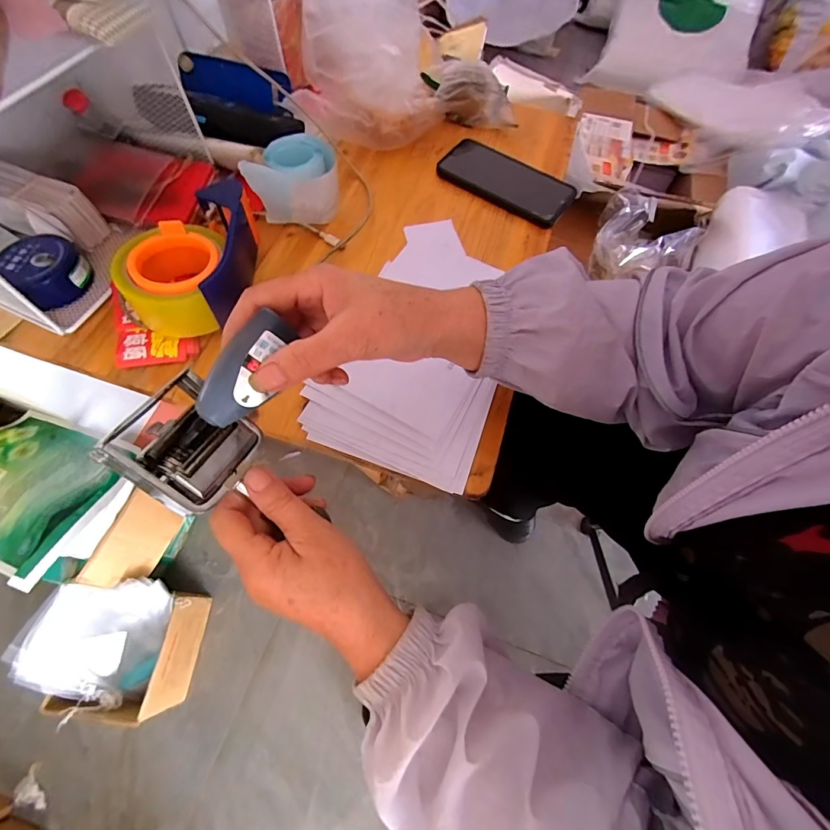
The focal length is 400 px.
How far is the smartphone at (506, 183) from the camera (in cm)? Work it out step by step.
Edges: (446, 154), (565, 210)
True size parallel to the image plane ≈ 16.0 cm
Size in pixels = sqrt((565 - 446)^2 + (210 - 154)^2) = 132 px
Depth = focal length * true size / size in pixels = 400 * 16.0 / 132 = 48.5 cm
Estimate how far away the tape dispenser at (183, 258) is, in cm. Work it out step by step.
Edges: (130, 315), (252, 230)
True size parallel to the image plane ≈ 14.1 cm
Size in pixels = sqrt((252 - 130)^2 + (315 - 230)^2) = 149 px
Depth = focal length * true size / size in pixels = 400 * 14.1 / 149 = 37.9 cm
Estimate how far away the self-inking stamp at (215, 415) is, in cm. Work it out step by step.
Edges: (121, 477), (297, 331)
True size parallel to the image plane ≈ 13.8 cm
Size in pixels = sqrt((297 - 121)^2 + (477 - 331)^2) = 229 px
Depth = focal length * true size / size in pixels = 400 * 13.8 / 229 = 24.1 cm
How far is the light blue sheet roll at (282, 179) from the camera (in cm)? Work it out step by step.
Edges: (239, 171), (337, 171)
True size parallel to the image plane ≈ 10.5 cm
Size in pixels = 337 - 239 = 98 px
Depth = focal length * true size / size in pixels = 400 * 10.5 / 98 = 42.9 cm
